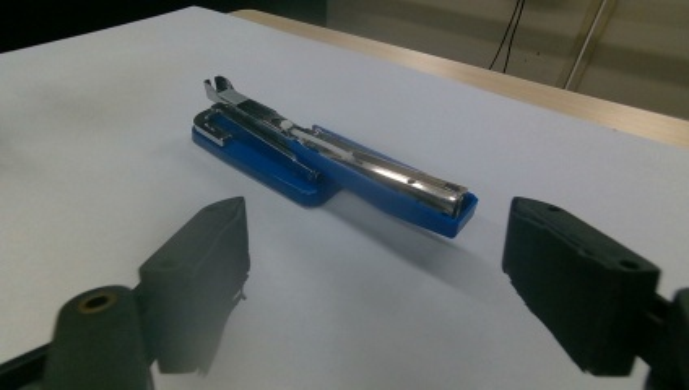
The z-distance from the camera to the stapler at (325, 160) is 0.202 m.
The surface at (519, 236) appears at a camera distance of 0.087 m.
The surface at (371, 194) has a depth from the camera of 0.189 m.
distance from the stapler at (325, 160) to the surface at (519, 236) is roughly 0.131 m
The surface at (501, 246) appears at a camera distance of 0.193 m.
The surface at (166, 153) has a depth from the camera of 0.260 m.
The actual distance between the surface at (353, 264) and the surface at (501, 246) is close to 0.082 m.
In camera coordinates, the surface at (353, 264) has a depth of 0.185 m.
